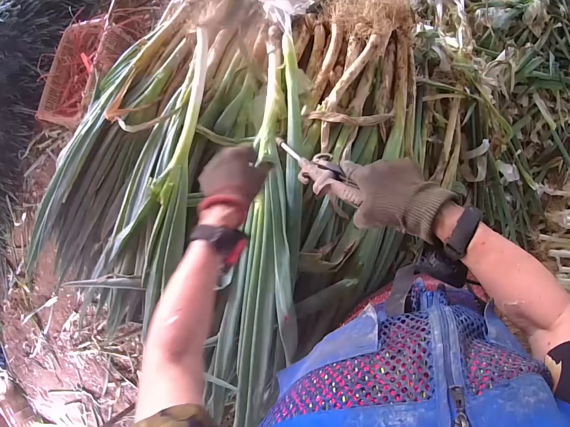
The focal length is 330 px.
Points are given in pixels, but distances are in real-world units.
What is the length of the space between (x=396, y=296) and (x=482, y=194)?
2.215ft

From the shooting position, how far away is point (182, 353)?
0.330 meters

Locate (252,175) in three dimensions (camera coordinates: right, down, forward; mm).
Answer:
(-45, -53, 457)

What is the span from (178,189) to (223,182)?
0.580 ft

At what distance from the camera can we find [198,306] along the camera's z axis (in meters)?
0.373

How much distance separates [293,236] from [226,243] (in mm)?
139

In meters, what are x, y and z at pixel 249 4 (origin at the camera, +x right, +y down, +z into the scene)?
(-0.068, -0.511, 0.693)

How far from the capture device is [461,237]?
321mm

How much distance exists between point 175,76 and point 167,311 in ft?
1.951

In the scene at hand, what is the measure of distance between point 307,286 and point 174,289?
26.7 centimetres

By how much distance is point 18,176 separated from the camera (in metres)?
1.568

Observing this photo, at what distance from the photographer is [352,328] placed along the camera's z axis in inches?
11.97

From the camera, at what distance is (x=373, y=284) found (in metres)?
0.684

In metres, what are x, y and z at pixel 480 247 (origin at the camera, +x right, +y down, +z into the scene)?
(0.213, 0.037, 0.312)

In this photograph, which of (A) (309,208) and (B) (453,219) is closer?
(B) (453,219)

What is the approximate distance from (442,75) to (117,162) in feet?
2.929

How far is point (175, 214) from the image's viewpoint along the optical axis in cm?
58.3

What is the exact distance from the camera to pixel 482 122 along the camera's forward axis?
81.5 centimetres

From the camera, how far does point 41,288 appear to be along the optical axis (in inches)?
63.26
